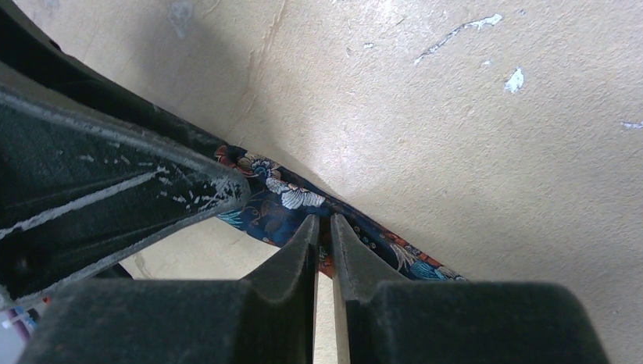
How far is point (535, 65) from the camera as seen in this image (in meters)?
0.107

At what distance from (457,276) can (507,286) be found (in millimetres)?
110

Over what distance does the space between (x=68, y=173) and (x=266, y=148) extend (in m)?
0.079

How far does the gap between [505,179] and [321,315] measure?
111 millimetres

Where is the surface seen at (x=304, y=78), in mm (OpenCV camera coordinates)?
(-7, -44, 145)

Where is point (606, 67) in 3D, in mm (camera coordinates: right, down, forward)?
(86, -35, 100)

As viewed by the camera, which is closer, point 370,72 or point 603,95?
point 603,95

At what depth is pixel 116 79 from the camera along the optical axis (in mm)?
198

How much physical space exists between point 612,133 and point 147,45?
207 mm

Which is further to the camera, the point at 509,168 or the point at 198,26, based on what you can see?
the point at 198,26

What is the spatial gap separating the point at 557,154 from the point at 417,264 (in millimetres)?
63

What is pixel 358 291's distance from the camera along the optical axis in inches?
2.64

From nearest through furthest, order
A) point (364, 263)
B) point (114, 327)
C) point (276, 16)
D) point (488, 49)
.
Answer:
point (114, 327) < point (364, 263) < point (488, 49) < point (276, 16)

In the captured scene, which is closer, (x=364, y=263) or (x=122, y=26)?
(x=364, y=263)

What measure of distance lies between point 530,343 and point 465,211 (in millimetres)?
105

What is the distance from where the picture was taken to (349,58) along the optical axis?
13.4cm

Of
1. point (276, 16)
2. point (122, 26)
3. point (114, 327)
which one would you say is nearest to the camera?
point (114, 327)

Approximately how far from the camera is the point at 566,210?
4.45 inches

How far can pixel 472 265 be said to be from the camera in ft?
0.433

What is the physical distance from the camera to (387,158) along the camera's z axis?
13.7 centimetres

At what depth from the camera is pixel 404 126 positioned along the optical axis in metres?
0.131

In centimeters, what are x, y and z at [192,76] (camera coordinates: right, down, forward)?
(-6.5, -5.3, 17.2)

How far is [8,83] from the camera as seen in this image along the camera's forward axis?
87 mm
